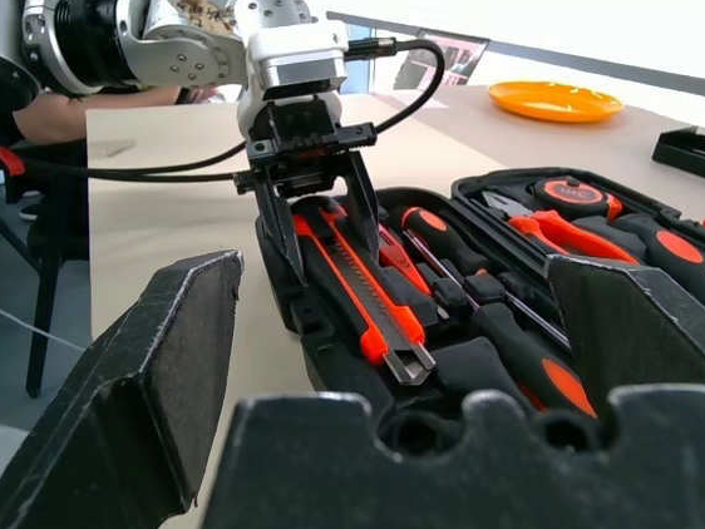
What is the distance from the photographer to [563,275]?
0.095 meters

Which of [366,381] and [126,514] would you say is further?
[366,381]

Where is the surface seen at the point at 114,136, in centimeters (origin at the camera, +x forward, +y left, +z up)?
(54.8, 26.2, 14.2)

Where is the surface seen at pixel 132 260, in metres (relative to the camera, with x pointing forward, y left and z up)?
(0.326, 0.143, 0.003)

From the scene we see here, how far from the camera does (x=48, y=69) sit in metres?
0.318

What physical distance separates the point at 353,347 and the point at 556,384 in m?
0.087

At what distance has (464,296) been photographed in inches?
10.13

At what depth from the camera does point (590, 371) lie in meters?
0.086

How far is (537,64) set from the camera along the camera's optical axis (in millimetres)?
1042

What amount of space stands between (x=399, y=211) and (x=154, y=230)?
178 mm

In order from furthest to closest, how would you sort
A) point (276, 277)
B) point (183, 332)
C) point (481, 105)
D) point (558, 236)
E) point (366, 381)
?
1. point (481, 105)
2. point (558, 236)
3. point (276, 277)
4. point (366, 381)
5. point (183, 332)

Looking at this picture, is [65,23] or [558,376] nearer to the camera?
[558,376]

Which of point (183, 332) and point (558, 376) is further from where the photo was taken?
point (558, 376)

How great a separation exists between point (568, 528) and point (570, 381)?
184 millimetres

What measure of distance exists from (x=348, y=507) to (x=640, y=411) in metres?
0.030

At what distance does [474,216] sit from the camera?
33.6 cm

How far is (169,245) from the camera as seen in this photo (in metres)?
0.342

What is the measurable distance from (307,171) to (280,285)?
3.05 inches

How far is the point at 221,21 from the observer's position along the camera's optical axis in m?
0.305

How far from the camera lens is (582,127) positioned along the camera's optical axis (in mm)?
650

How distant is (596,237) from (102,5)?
344 mm

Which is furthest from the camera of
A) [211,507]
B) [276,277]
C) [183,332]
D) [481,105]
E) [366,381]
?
[481,105]

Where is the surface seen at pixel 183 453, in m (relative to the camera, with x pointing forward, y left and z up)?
(0.068, 0.023, -0.026)
